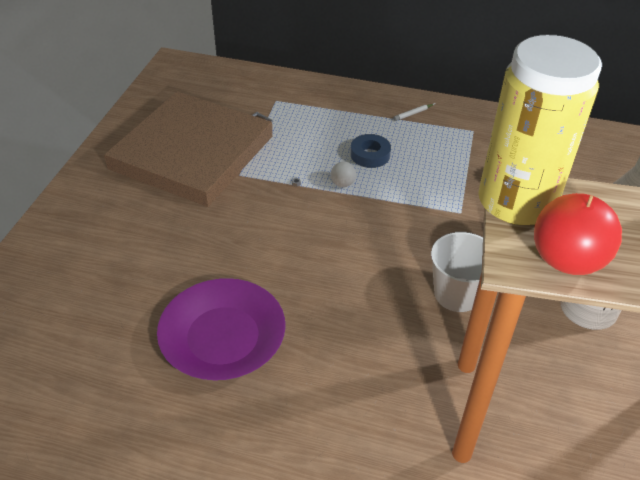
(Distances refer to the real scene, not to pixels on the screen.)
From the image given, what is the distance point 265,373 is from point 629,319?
1.595ft

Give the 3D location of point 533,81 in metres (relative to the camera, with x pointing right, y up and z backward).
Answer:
(0.161, 0.119, -0.543)

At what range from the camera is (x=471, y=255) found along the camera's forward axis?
97.3cm

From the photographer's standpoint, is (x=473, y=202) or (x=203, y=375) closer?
(x=203, y=375)

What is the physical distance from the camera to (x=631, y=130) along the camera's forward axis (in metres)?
1.249

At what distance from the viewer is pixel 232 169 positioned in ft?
3.694

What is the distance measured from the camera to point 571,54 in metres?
0.556

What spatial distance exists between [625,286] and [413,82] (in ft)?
3.703

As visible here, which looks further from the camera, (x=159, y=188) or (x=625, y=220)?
(x=159, y=188)

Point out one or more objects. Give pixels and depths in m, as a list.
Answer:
- jar (538, 126): 0.561 m
- plate (221, 329): 0.930 m

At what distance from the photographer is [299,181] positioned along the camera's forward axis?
113.0 centimetres

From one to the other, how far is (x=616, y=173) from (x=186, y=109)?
717 mm

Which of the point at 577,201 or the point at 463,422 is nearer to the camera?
the point at 577,201

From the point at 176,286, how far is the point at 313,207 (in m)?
0.246

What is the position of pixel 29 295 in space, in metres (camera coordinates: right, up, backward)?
(-0.391, -0.075, -0.971)

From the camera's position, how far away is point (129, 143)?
1.152 metres

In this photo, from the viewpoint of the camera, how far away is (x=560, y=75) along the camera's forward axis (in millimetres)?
535

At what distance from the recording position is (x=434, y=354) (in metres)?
0.912
